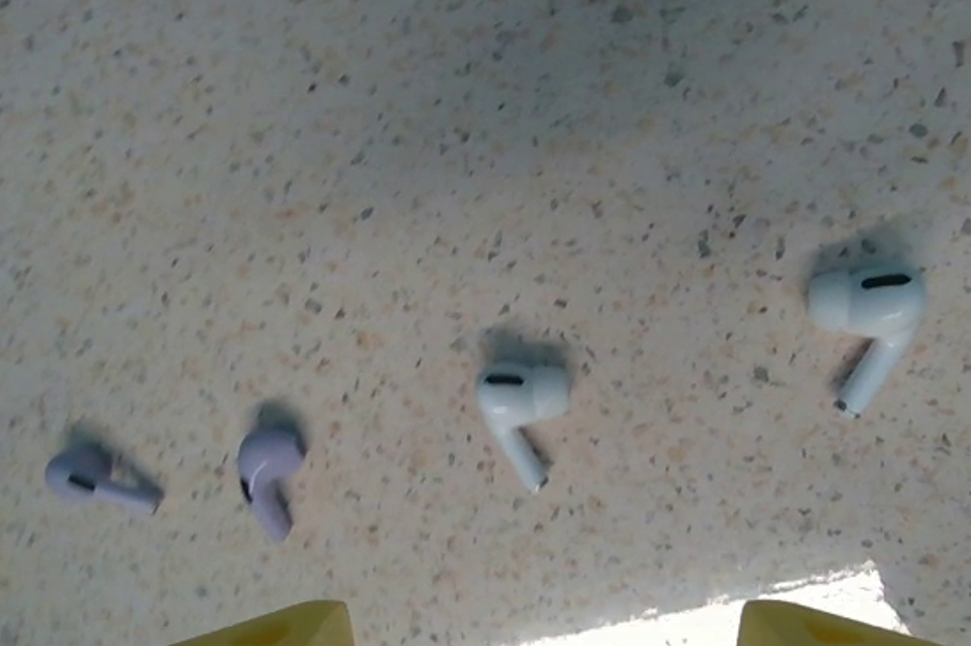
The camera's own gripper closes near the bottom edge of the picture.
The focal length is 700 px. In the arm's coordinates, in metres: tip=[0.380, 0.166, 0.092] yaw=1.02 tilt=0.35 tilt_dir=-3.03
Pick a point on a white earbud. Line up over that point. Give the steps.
White earbud: at (521, 396)
Where the gripper would land: (613, 460)
Offset right in the picture ≈ -0.020 m
Offset up in the picture ≈ 0.018 m
Picture right, in the arm's axes = (cos(yaw), sin(yaw)) = (cos(1.02), sin(1.02)) = (0.523, 0.852)
Picture up, in the arm's axes = (-sin(yaw), cos(yaw)) = (-0.852, 0.523)
Move = offset right · picture right + offset up · picture up = -0.020 · (0.523, 0.852) + 0.018 · (-0.852, 0.523) = (-0.026, -0.008) m
Goal = tip + move = (0.380, 0.166) + (-0.026, -0.008) = (0.354, 0.158) m
Distance to move = √((-0.026)² + (-0.008)²) = 0.027 m
Lined up before moving (within 0.02 m)? 0.027 ≥ 0.02, so no
